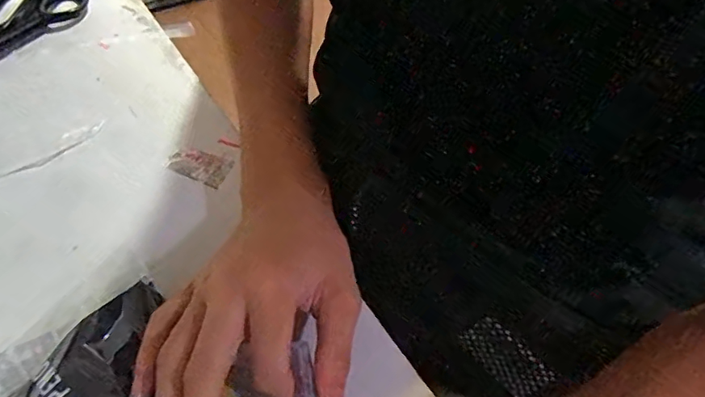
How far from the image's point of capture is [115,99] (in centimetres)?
39.5

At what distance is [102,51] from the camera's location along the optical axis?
428mm

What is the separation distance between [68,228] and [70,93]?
12.5cm

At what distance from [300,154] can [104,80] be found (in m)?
0.199

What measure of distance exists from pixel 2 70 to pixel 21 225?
15.0cm

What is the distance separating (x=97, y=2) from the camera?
45.3 centimetres

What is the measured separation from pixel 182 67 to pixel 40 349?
9.61 inches

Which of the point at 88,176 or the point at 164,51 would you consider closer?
the point at 88,176

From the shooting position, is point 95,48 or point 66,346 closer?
point 66,346

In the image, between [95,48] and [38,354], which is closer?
[38,354]

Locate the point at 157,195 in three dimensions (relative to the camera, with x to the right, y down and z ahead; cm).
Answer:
(-13.5, -0.2, 35.1)

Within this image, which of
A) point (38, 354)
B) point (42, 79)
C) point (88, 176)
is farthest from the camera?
point (42, 79)

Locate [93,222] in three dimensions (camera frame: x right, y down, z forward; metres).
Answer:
(-0.173, 0.016, 0.334)

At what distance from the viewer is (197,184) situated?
1.178 feet

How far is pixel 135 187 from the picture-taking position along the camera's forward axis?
0.353m

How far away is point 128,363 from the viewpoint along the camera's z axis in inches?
9.93

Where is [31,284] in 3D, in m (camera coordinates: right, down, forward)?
(-0.195, 0.052, 0.301)

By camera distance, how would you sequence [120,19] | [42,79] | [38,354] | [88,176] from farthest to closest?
[120,19] > [42,79] > [88,176] > [38,354]

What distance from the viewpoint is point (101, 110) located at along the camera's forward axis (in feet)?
1.262

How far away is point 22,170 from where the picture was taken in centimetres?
34.6

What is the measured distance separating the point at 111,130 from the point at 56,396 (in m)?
0.206

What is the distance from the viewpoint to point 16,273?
1.006 feet

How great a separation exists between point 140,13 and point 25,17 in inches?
3.67
